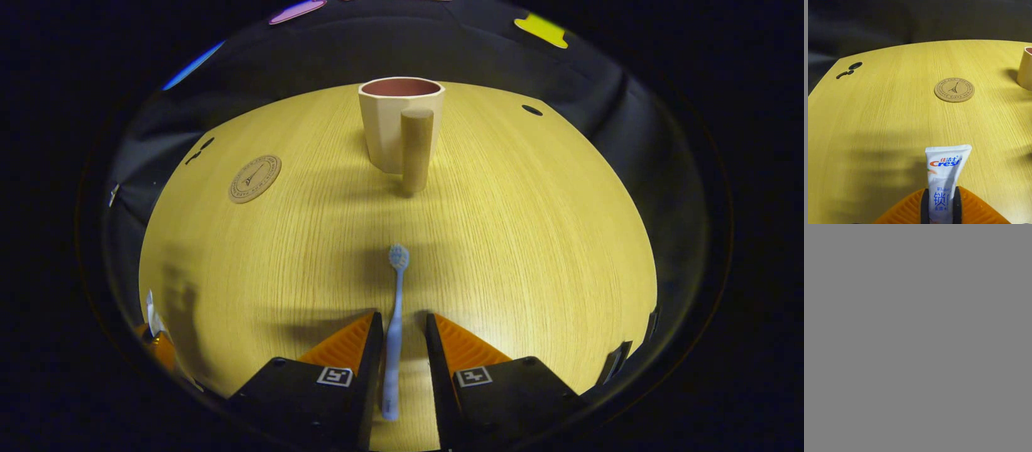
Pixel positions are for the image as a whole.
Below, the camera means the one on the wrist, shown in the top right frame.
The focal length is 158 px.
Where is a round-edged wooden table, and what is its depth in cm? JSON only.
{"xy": [864, 137], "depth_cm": 27.4}
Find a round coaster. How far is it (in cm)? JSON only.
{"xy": [954, 89], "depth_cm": 35.5}
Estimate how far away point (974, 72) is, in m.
0.411
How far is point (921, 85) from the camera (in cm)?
37.4
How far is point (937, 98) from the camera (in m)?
0.343
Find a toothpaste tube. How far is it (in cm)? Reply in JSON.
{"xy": [946, 172], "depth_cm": 14.3}
